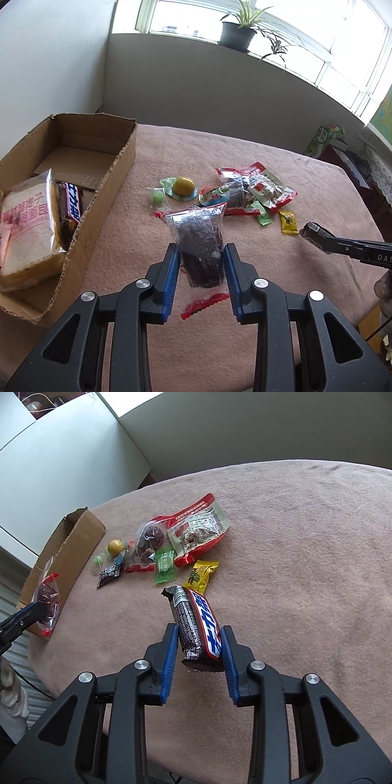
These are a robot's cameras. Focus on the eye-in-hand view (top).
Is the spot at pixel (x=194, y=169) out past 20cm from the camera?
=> yes
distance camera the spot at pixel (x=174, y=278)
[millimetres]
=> roughly 89mm
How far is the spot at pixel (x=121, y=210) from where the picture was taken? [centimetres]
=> roughly 20.9cm
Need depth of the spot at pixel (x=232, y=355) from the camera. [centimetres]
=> roughly 12.5cm
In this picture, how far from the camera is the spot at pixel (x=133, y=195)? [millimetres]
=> roughly 227mm
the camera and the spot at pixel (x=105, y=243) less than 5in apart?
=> no
